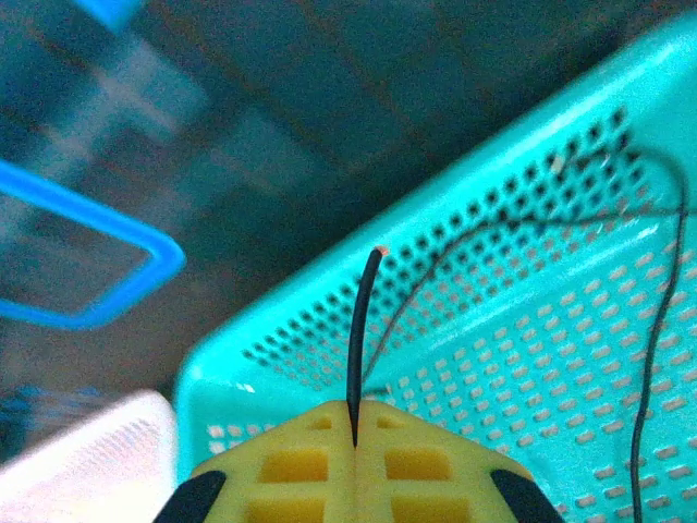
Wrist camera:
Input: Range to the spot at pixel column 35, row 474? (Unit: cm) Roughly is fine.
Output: The depth is 39 centimetres.
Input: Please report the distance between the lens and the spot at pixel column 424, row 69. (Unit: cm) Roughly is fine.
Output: It's about 18 centimetres away.
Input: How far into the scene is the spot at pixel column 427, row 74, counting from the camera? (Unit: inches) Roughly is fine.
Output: The camera is 7 inches from the spot at pixel column 427, row 74.
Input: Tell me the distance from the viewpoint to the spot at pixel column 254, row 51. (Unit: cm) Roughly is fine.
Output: Its depth is about 16 centimetres.
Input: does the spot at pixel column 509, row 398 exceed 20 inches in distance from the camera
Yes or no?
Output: No
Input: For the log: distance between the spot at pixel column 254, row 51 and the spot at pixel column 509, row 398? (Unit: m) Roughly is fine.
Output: My estimate is 0.23 metres.
